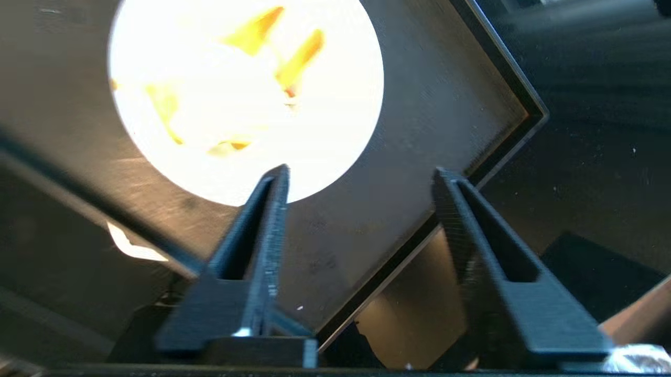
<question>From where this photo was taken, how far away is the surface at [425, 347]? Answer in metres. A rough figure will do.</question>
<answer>0.29 m</answer>
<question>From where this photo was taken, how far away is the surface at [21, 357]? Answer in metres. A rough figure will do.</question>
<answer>0.22 m</answer>
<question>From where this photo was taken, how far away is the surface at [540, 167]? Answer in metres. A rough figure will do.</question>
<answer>0.27 m</answer>
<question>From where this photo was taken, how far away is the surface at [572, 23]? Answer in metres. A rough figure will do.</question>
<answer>0.24 m</answer>
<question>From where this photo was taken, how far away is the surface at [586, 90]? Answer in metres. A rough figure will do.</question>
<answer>0.26 m</answer>
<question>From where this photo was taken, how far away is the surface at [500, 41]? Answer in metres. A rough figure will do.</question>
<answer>0.22 m</answer>
